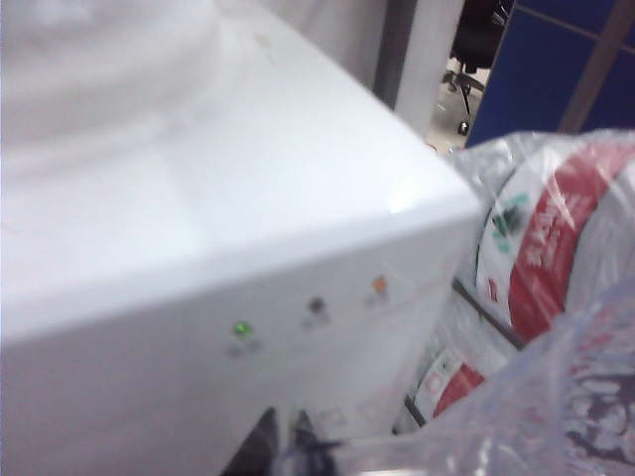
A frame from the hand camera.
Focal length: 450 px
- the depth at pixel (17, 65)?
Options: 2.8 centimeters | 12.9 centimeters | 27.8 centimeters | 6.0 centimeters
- 12.9 centimeters
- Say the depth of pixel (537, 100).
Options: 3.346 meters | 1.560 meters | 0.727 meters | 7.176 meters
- 1.560 meters
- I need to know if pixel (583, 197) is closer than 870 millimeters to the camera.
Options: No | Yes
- Yes
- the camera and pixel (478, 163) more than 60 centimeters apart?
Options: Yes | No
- No
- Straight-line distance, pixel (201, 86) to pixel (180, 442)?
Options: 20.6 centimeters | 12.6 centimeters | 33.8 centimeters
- 12.6 centimeters
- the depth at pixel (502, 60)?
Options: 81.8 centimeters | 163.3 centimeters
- 163.3 centimeters
